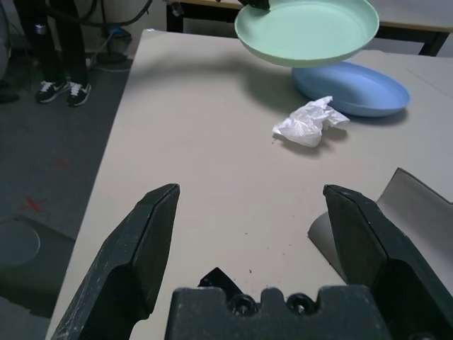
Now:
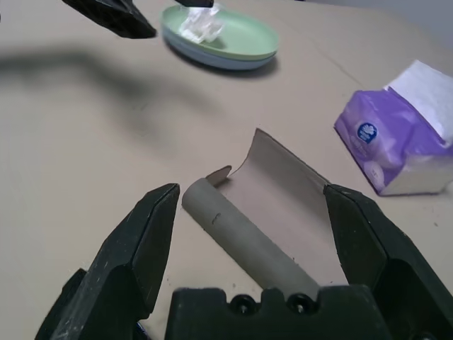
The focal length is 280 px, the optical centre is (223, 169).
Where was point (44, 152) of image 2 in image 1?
[192, 164]
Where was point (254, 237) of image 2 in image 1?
hidden
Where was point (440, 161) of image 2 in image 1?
out of view
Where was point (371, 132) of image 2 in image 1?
out of view
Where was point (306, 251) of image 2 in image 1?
out of view
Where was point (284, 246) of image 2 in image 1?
hidden
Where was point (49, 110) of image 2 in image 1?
[198, 133]
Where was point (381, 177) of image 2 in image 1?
out of view
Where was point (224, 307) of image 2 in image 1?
on the gripper
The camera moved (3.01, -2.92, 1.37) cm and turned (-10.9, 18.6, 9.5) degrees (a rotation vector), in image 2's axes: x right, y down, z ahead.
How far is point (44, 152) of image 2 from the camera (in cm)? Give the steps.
Same point in image 1: (192, 164)
Lens distortion: small
With the camera's turn undone = (192, 164) rotated by (10.9, -18.6, -9.5) degrees = (86, 121)
Shift in x = 86 − 44 = 42 px
Pixels from centre = 86 − 223 = -137 px
Depth = (focal length × move right − pixels from centre × move ahead) ÷ shift = (280 × 3.01 − (-137) × 1.37) ÷ 42 = (842.8 − (-187.69)) ÷ 42 = 1030.49 ÷ 42 = 24.5 cm
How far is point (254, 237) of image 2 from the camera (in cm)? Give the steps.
Same point in image 1: hidden, so can't triangulate
Depth by eye ≈ 20.1 cm
